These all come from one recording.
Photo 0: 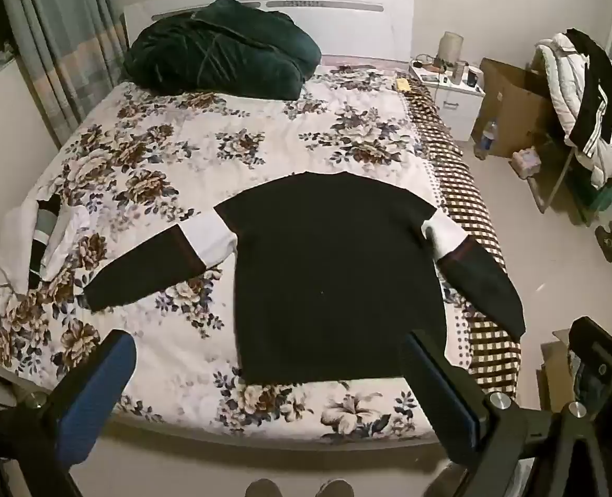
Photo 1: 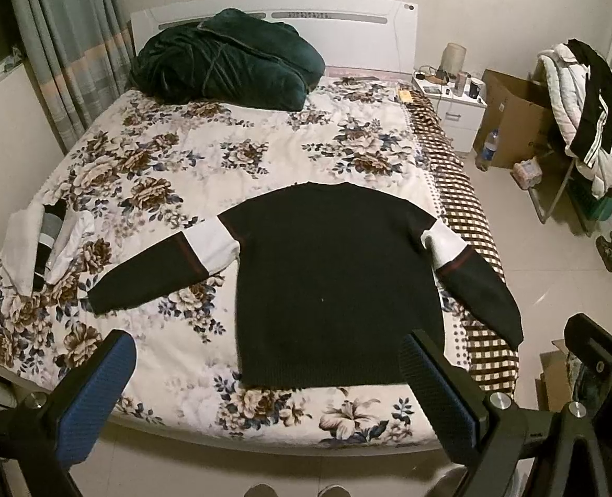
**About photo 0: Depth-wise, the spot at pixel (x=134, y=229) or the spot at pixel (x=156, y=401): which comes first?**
Out of the spot at pixel (x=134, y=229) and the spot at pixel (x=156, y=401), closest to the camera is the spot at pixel (x=156, y=401).

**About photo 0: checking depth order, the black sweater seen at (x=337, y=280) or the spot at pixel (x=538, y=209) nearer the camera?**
Between the black sweater seen at (x=337, y=280) and the spot at pixel (x=538, y=209), the one more in the foreground is the black sweater seen at (x=337, y=280).

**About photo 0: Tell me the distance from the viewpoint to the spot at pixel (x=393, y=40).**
The spot at pixel (x=393, y=40) sits 1607 millimetres from the camera.

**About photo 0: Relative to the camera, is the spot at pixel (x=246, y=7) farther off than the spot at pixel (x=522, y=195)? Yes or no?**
No.

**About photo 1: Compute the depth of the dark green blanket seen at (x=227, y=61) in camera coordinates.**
The dark green blanket seen at (x=227, y=61) lies at roughly 1265 millimetres from the camera.

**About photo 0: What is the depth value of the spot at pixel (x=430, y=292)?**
The range from the camera to the spot at pixel (x=430, y=292) is 758 millimetres.

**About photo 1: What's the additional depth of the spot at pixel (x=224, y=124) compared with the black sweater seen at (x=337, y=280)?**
From the viewpoint, the spot at pixel (x=224, y=124) is farther than the black sweater seen at (x=337, y=280) by approximately 454 millimetres.

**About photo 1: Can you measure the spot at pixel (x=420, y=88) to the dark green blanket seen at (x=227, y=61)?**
The Euclidean distance from the spot at pixel (x=420, y=88) to the dark green blanket seen at (x=227, y=61) measures 1105 millimetres.

